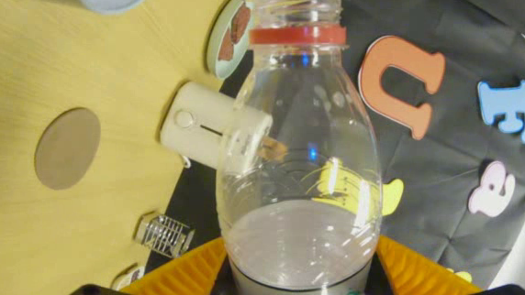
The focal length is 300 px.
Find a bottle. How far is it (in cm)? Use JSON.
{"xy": [297, 183], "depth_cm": 9.1}
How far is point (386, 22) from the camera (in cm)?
93.5
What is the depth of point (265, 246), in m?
0.094
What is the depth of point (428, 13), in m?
0.978
